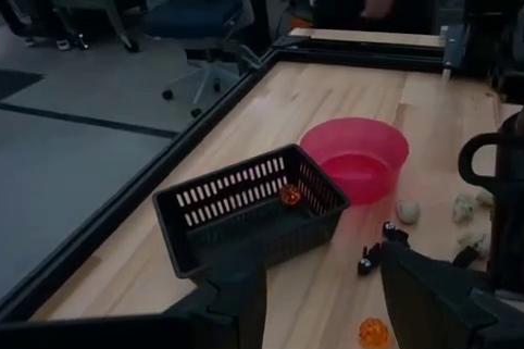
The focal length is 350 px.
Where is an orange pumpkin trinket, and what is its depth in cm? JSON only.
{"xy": [372, 327], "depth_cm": 27.5}
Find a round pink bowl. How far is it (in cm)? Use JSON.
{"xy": [356, 147], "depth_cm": 43.5}
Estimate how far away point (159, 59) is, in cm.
292.9
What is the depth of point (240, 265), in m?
0.084
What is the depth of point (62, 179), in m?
1.770
